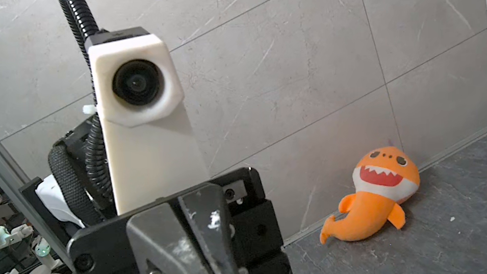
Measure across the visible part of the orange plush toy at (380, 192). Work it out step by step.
Actual size ≈ 18.4 cm
Endpoints: (354, 240), (403, 153)
Size in pixels = √((403 − 354)² + (240 − 153)²) = 100 px
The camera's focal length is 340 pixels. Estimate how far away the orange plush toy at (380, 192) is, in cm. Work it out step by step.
Depth = focal length × actual size / size in pixels = 340 × 18.4 / 100 = 62.6 cm
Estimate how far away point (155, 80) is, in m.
0.161
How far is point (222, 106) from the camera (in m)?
0.697
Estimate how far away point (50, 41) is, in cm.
59.5
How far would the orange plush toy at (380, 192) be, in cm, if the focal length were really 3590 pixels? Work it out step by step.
Depth = focal length × actual size / size in pixels = 3590 × 18.4 / 100 = 660.6 cm
